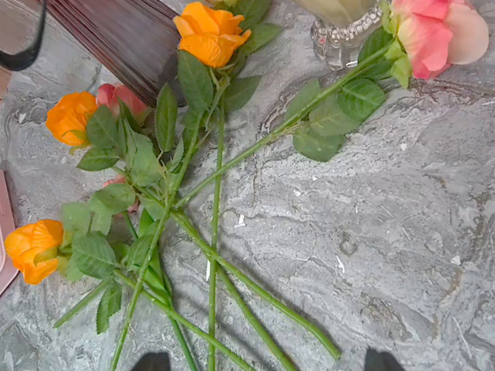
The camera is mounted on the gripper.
To put the orange rose at (x=212, y=37) where the green stem at (x=297, y=318) is, should it go right or left in the photo?
Answer: right
Hey, in this wrist-cam shot, is the orange rose at (x=212, y=37) down or up from the green stem at (x=297, y=318)?
Answer: up
Hey, can you tell me if the orange rose at (x=212, y=37) is wider than 2 inches? Return a boolean.
Answer: True
